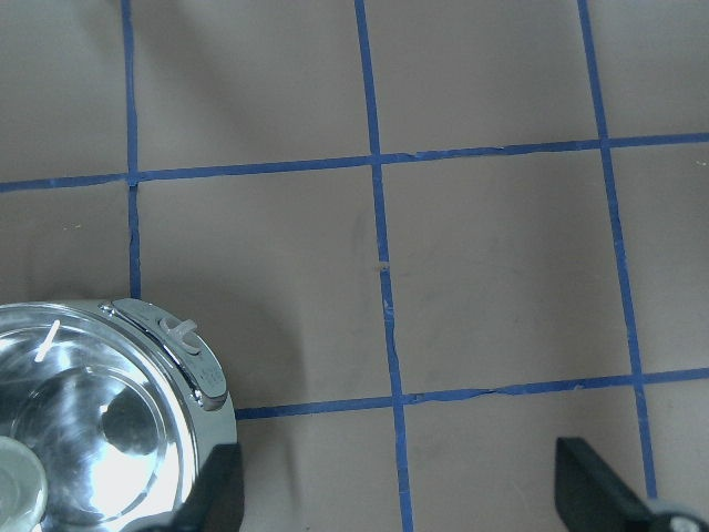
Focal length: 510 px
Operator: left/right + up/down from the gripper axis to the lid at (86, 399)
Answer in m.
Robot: It's 0.245 m to the left and 0.082 m down in the gripper's frame.
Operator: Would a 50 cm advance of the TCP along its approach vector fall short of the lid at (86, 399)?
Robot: no
